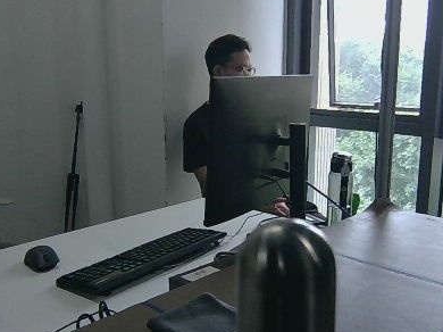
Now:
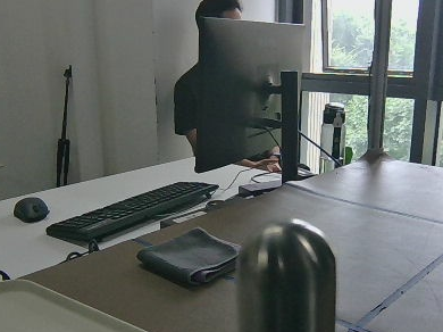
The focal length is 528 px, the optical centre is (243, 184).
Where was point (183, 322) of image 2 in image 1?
out of view
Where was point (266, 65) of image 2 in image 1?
[275, 118]
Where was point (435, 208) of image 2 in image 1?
[442, 268]
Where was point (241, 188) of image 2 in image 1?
[249, 236]
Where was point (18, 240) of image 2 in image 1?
[28, 292]
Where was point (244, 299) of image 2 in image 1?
on the gripper
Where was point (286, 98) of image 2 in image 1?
[294, 151]
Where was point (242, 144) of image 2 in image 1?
[251, 195]
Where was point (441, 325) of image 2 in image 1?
out of view
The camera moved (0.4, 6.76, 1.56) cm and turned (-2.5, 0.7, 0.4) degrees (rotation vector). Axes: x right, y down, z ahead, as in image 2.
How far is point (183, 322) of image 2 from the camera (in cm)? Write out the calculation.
Match in image 1: out of view, so can't triangulate
Depth ≈ 59.4 cm
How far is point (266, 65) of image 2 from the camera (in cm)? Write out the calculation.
Match in image 1: (275, 118)
Lens distortion: small
With the camera's turn undone = (275, 118) rotated by (2.5, -0.7, -0.4) degrees = (268, 94)
Shift in y = 94 - 65 = 29 px
Pixels from centre = 94 - 184 = -90 px
Depth = (focal length × move down - pixels from centre × move ahead) / shift = (528 × 6.76 - (-90) × 1.56) / 29 = (3569.28 - (-140.4)) / 29 = 3709.68 / 29 = 127.9 cm
